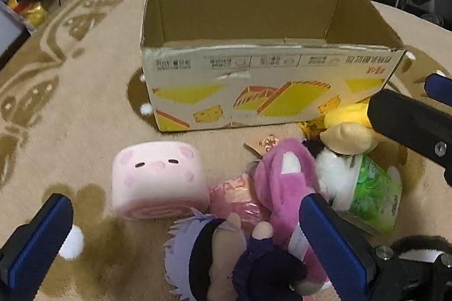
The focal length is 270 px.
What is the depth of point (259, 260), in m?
0.137
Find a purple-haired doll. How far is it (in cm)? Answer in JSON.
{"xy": [225, 274], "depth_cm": 14.7}
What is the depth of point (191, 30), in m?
0.340
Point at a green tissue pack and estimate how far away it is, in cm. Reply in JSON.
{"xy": [369, 200], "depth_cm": 18.0}
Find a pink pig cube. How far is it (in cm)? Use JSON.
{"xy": [157, 178], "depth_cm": 19.9}
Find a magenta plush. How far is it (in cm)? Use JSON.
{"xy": [281, 187], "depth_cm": 16.8}
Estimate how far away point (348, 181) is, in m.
0.193
